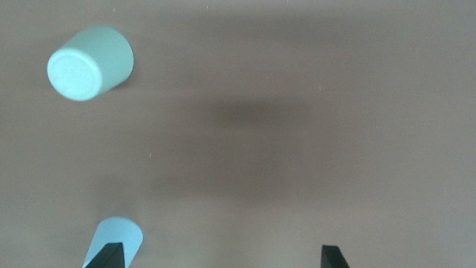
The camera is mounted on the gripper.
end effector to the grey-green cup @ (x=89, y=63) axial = 0.186 m
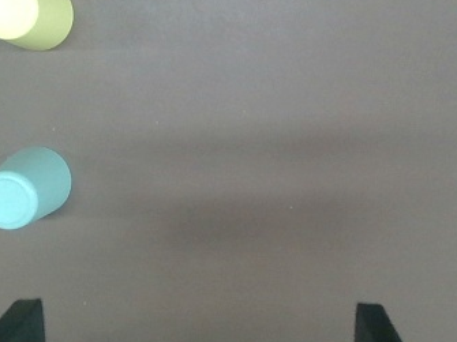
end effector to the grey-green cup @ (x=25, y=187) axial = 0.323 m
